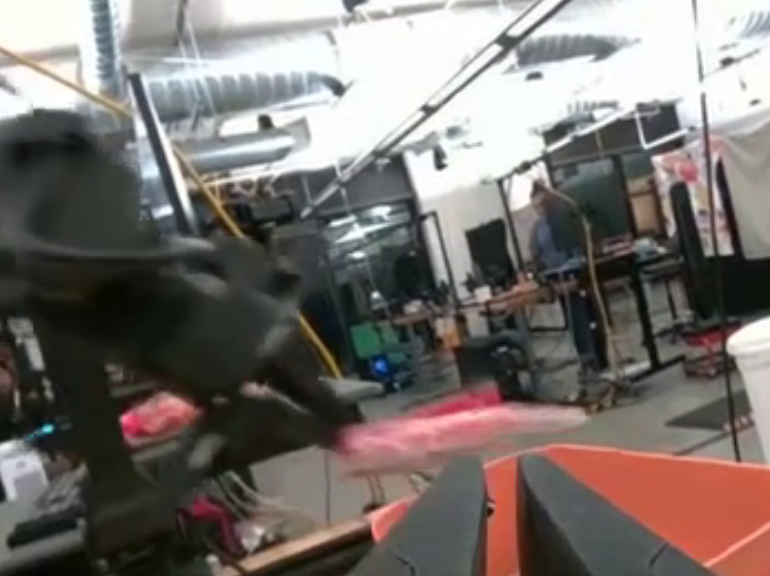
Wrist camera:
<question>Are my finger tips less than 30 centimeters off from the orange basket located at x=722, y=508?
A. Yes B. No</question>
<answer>B.</answer>
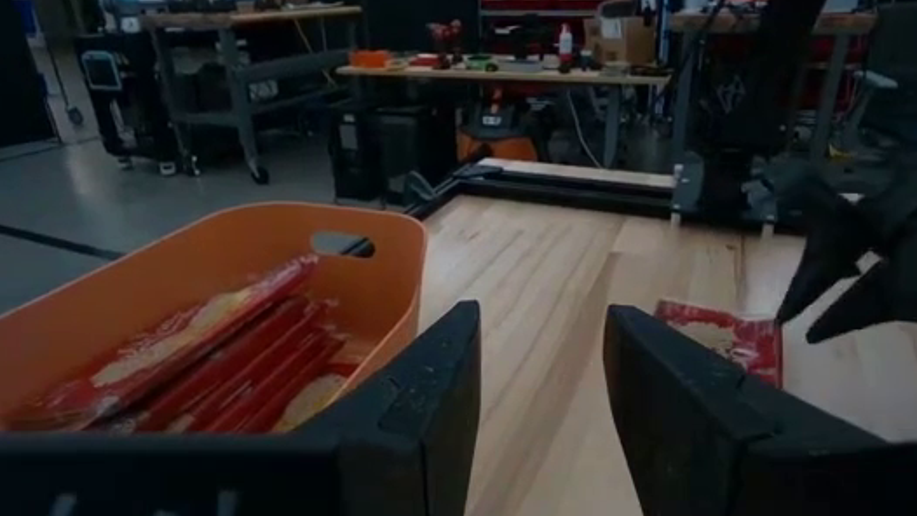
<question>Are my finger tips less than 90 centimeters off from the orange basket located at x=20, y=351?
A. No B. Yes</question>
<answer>B.</answer>
